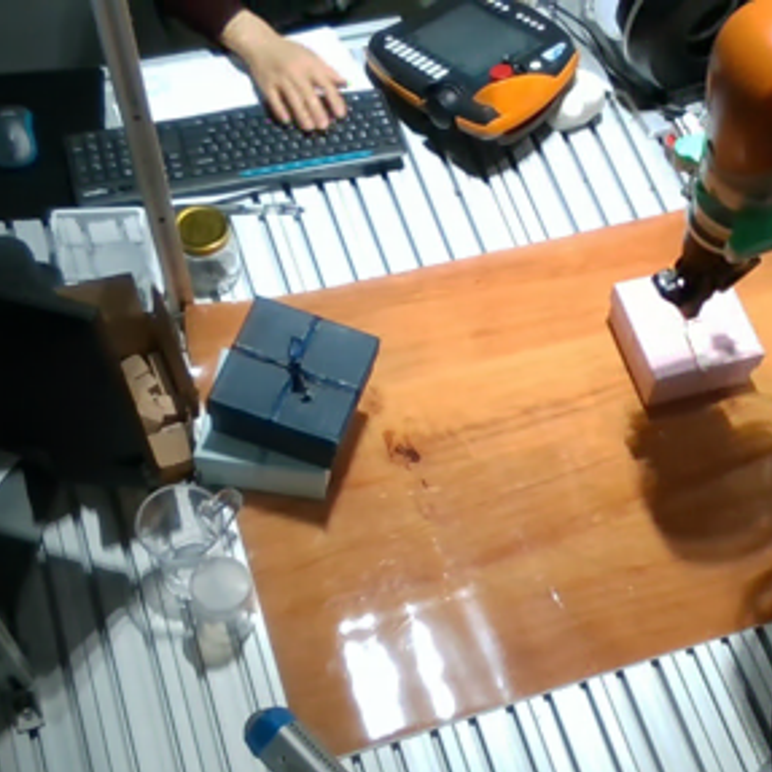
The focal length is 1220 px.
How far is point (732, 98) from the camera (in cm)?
103.5
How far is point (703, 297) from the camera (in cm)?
137.5
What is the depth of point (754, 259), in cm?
133.3
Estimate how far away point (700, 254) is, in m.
1.260
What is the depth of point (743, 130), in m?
1.049
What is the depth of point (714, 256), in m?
1.250
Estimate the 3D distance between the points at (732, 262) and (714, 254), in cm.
2.4
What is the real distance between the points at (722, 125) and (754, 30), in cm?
9.3
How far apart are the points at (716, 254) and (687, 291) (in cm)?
11.0
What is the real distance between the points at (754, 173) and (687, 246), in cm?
18.0
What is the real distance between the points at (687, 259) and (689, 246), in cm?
1.9
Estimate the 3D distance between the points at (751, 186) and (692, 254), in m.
0.156
